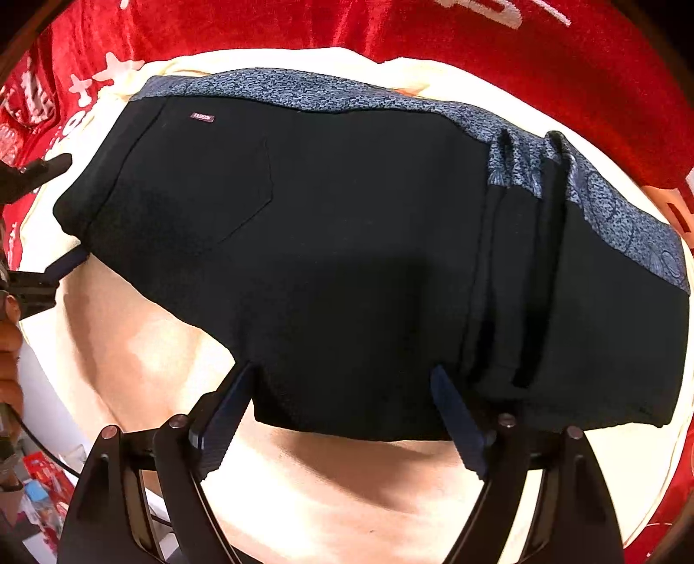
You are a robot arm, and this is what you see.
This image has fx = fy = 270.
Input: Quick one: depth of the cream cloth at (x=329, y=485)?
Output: 12.5 centimetres
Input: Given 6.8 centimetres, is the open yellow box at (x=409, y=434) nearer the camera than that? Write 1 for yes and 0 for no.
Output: I don't see an open yellow box.
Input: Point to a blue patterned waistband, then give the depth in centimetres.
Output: (x=365, y=95), 14.9 centimetres
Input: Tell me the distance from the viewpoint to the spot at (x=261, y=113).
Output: 15.7 centimetres
